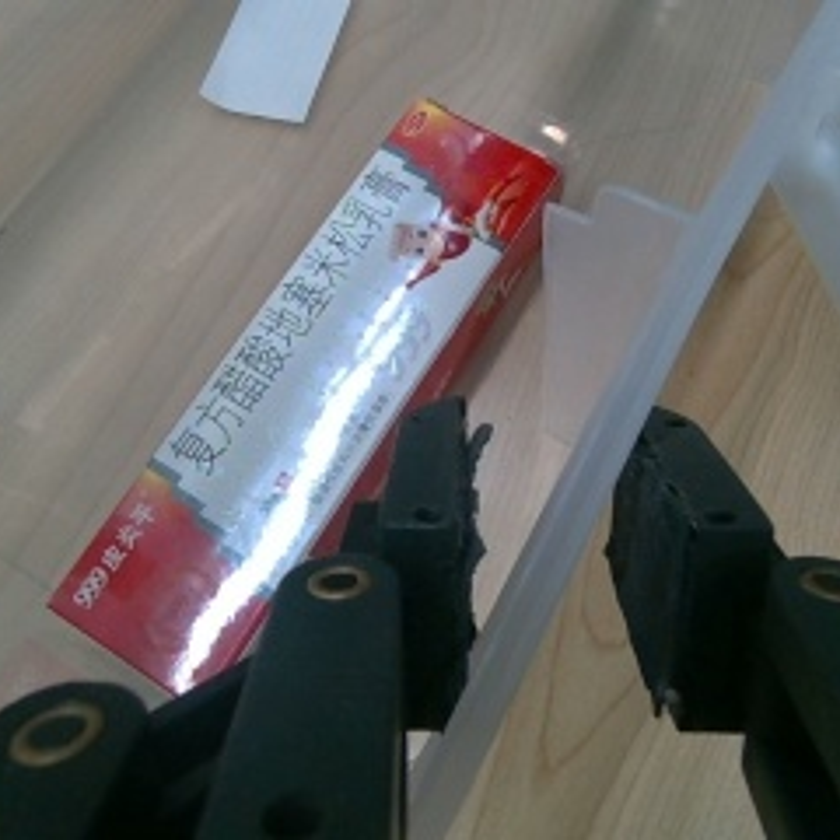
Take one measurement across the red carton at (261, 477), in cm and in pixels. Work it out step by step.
Real span ~ 14.0 cm
Opposite edges: (129, 660), (505, 142)
Span in the image = sqrt((505 - 129)**2 + (660 - 142)**2) = 640 px
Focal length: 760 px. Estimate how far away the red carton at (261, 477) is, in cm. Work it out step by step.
Distance = focal length * real span / span in the image = 760 * 14.0 / 640 = 16.6 cm
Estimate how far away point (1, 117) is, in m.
0.221
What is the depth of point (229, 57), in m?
0.223
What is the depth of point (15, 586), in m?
0.182
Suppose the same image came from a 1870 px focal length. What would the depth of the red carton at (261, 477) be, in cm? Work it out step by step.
Distance = focal length * real span / span in the image = 1870 * 14.0 / 640 = 40.9 cm
